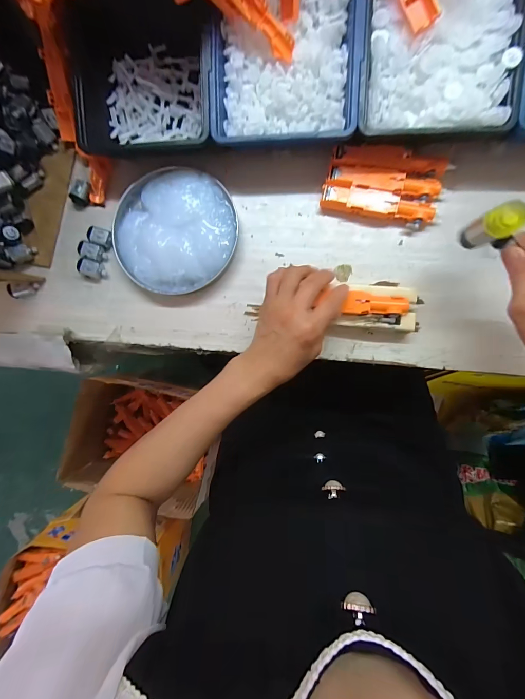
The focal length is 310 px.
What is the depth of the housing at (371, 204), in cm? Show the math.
Edges: (321, 195), (435, 215)
Physical span ≈ 12.8 cm
Span in pixels = √((435 - 321)² + (215 - 195)²) = 116 px
Depth = focal length · physical span / span in pixels = 310 · 12.8 / 116 = 34.2 cm
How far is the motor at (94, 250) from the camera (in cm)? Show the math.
Edges: (77, 247), (107, 255)
Physical span ≈ 3.7 cm
Span in pixels = √((107 - 77)² + (255 - 247)²) = 31 px
Depth = focal length · physical span / span in pixels = 310 · 3.7 / 31 = 37.0 cm
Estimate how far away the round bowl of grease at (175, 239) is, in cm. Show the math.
Edges: (175, 167), (175, 295)
Physical span ≈ 14.9 cm
Span in pixels = 295 - 167 = 128 px
Depth = focal length · physical span / span in pixels = 310 · 14.9 / 128 = 36.1 cm
